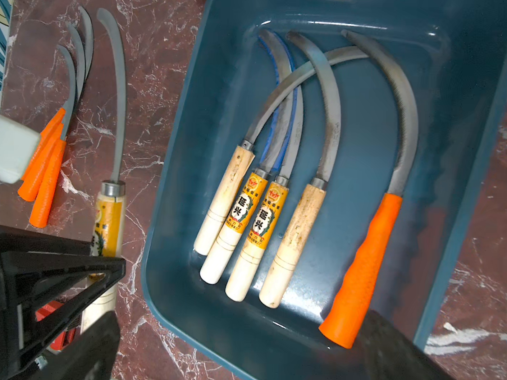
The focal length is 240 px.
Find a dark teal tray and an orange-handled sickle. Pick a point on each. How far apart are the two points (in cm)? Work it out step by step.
Dark teal tray: pixel (449, 22), depth: about 21.5 cm
Orange-handled sickle: pixel (341, 325), depth: about 23.4 cm
Gap across the image: about 27.5 cm
Depth gap = 23.4 - 21.5 = 1.9 cm
Total distance = sqrt(gap across the image^2 + depth gap^2) = sqrt(27.5^2 + 1.9^2) = 27.6 cm
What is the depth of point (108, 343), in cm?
8.7
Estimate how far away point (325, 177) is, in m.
0.248
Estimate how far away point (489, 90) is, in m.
0.167
